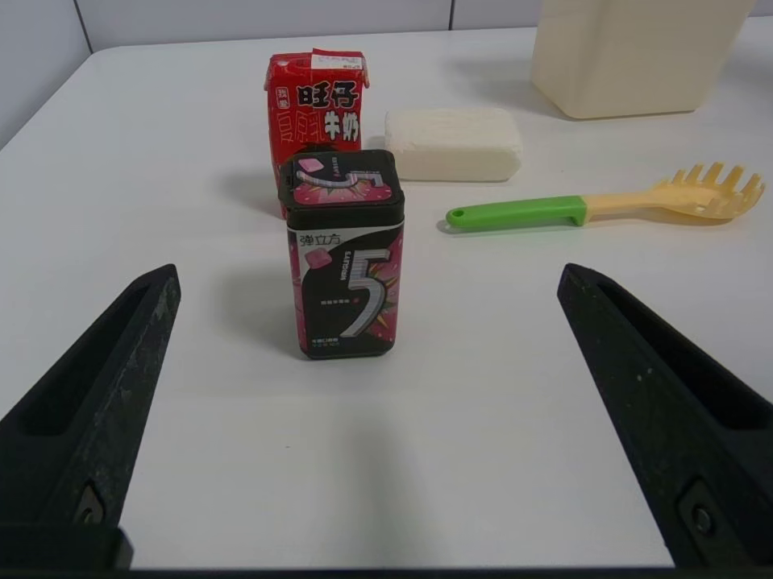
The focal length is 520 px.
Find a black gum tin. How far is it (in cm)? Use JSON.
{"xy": [343, 256], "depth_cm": 18.3}
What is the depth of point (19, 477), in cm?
6.7
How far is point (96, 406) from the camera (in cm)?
7.9
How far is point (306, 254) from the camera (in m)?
0.182
